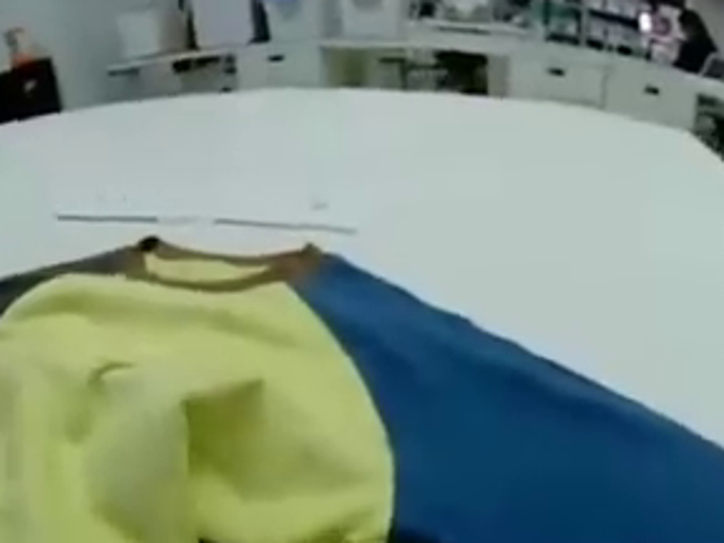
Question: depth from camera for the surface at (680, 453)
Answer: 18.8 cm

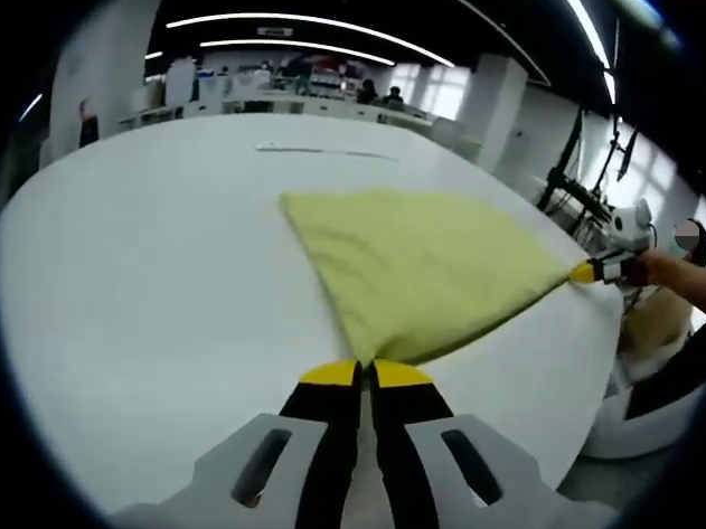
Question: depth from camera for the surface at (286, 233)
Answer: 20.6 cm

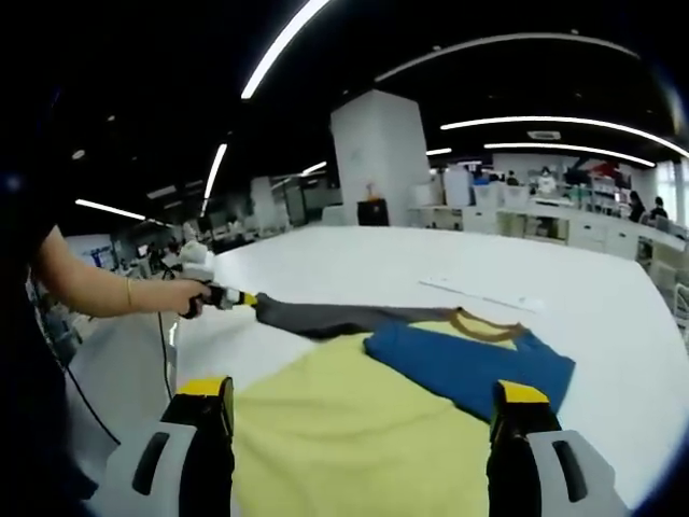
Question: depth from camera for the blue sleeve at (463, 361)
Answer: 26.4 cm

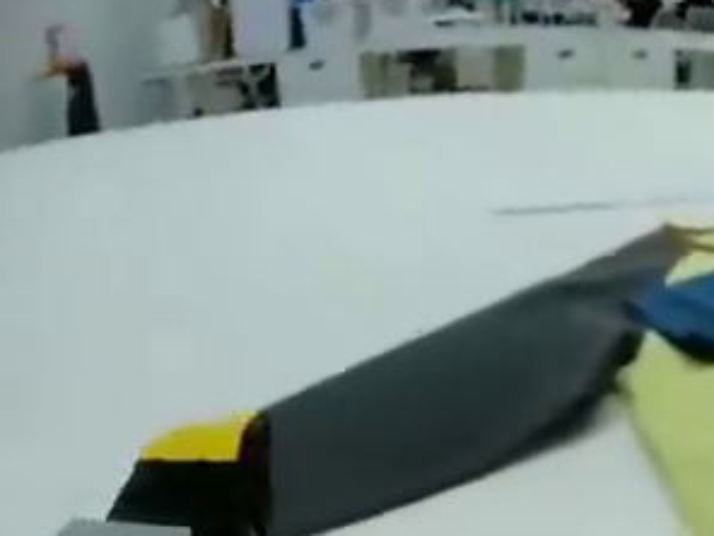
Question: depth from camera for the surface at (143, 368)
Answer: 37.0 cm

